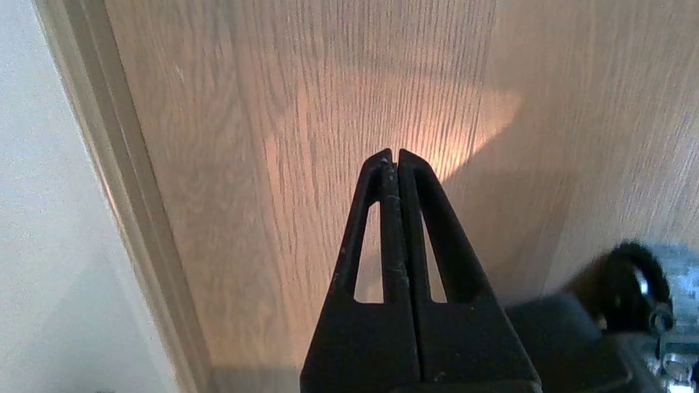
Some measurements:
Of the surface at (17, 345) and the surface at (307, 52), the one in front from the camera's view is the surface at (17, 345).
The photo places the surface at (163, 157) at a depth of 52 centimeters.
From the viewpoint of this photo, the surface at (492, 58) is 44 centimeters away.
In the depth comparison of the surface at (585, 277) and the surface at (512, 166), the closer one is the surface at (512, 166).
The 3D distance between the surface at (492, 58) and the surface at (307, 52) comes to 19 centimeters.
